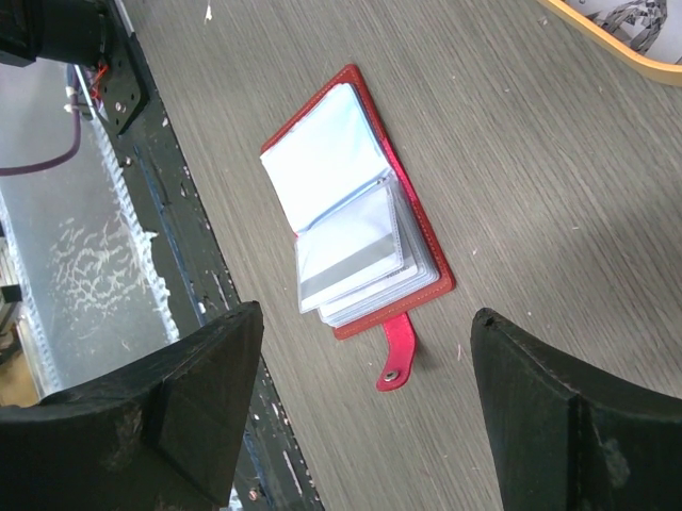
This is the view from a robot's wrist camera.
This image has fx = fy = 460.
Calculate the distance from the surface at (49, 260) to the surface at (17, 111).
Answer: Roughly 221 millimeters
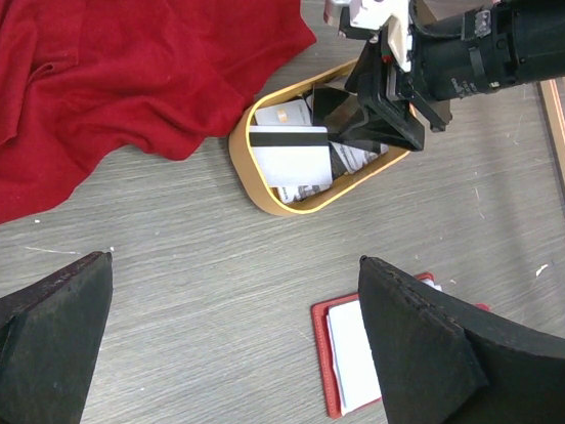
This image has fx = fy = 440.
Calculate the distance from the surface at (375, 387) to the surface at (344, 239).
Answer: Roughly 143 millimeters
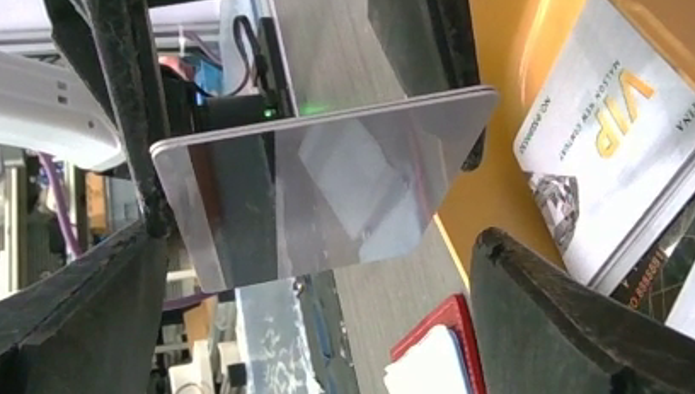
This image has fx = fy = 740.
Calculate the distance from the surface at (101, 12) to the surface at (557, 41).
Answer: Roughly 134 millimeters
